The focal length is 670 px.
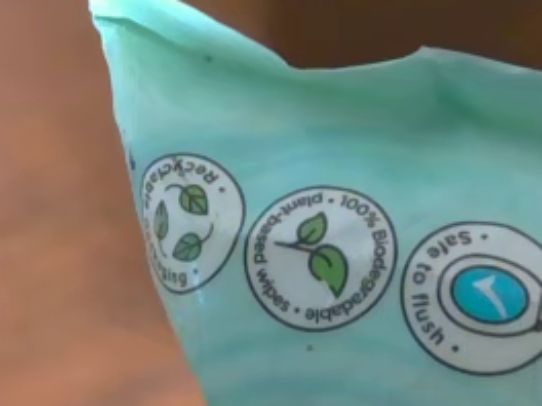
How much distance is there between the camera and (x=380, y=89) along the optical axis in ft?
0.291

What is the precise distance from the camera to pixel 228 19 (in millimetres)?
123

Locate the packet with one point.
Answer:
(432,349)

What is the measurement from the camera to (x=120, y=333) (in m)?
0.133

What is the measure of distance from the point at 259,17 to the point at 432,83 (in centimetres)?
4.3

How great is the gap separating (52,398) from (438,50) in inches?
3.99

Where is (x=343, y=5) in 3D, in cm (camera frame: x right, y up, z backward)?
(1.3, 3.4, -11.5)

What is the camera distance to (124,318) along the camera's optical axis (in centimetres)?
13.3

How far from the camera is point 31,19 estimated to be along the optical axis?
5.35 inches

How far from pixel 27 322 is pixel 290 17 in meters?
0.080

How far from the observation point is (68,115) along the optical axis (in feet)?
0.441

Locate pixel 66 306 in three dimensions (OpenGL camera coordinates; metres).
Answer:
(-0.040, -0.021, -0.137)

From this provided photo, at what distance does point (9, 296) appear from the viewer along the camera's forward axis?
14.1cm

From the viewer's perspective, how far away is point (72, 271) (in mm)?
136

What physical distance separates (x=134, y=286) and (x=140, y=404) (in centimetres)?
2.4
